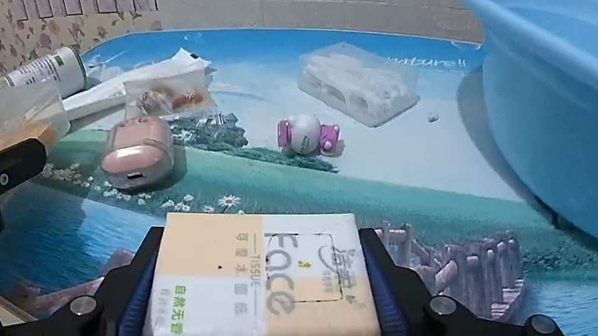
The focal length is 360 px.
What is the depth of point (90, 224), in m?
0.176
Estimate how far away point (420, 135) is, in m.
0.215
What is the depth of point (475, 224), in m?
0.152
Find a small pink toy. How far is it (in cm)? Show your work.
Position in the image: (301, 134)
Edges: (277, 134), (339, 134)
Size in the image = 339 − 277 = 62 px
Real size ≈ 3.4 cm
Depth = focal length × real size / size in the image = 360 × 3.4 / 62 = 19.7 cm
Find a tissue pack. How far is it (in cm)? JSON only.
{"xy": [258, 289], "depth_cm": 9.0}
